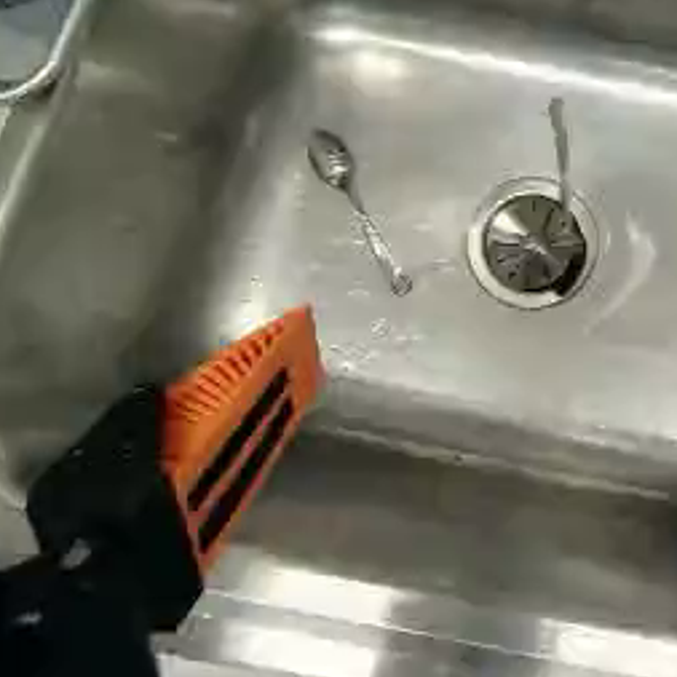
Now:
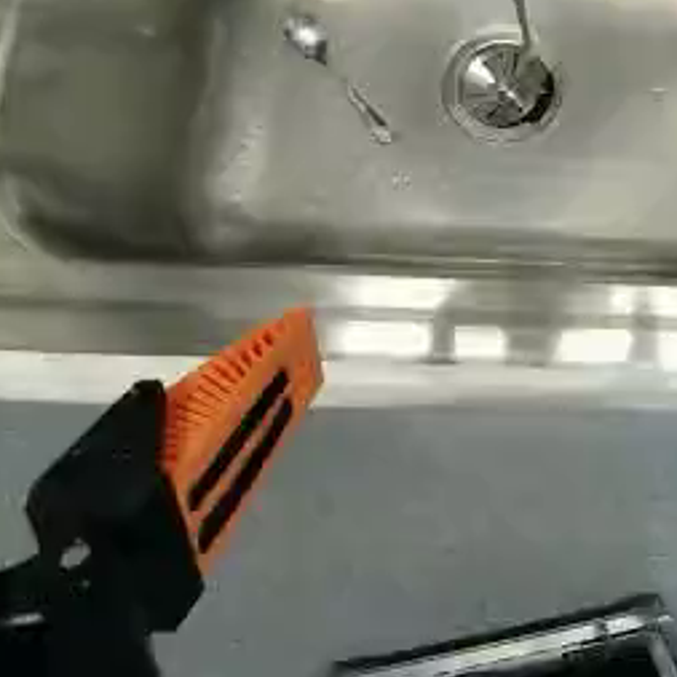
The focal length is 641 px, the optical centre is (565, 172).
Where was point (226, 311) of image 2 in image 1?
hidden
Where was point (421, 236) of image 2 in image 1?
[419, 407]
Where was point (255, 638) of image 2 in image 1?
out of view
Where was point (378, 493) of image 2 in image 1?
hidden
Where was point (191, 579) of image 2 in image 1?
on the gripper
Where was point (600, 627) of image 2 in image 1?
out of view
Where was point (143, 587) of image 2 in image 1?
on the gripper
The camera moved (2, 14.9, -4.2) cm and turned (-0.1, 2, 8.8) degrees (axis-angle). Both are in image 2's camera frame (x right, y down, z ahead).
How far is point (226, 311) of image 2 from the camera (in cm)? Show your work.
In image 1: hidden, so can't triangulate
Depth by eye: about 32.8 cm
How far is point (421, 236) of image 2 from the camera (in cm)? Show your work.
In image 1: (419, 407)
Lens distortion: small
With the camera's turn undone = (419, 407) rotated by (0.1, -2, -8.8) degrees = (433, 429)
Shift in y = 429 - 236 = 193 px
Pixels from centre = 429 - 172 = 257 px
Depth = (focal length * move down - pixels from centre * move ahead) / shift = (641 * 14.9 - 257 * (-4.2)) / 193 = (9550.9 - (-1079.4)) / 193 = 10630.3 / 193 = 55.1 cm
